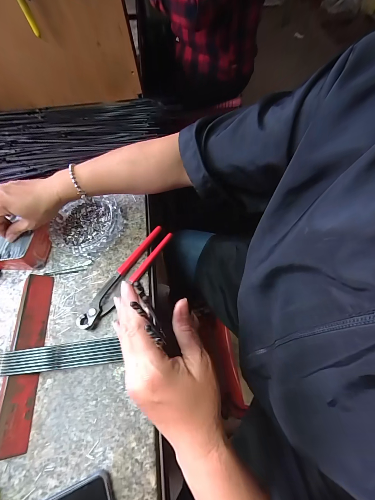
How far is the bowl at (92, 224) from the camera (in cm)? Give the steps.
Opposite edges: (50, 228), (123, 228)
Actual span across the view ≈ 13.1 cm
Span in pixels = 123 - 50 = 73 px
Focal length ≈ 230 px
Depth = focal length * actual span / span in pixels = 230 * 13.1 / 73 = 41.3 cm
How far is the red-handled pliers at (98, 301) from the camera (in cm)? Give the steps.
Opposite edges: (168, 233), (81, 329)
Actual span across the view ≈ 21.1 cm
Span in pixels = sqrt((168 - 81)^2 + (329 - 233)^2) = 130 px
Depth = focal length * actual span / span in pixels = 230 * 21.1 / 130 = 37.3 cm
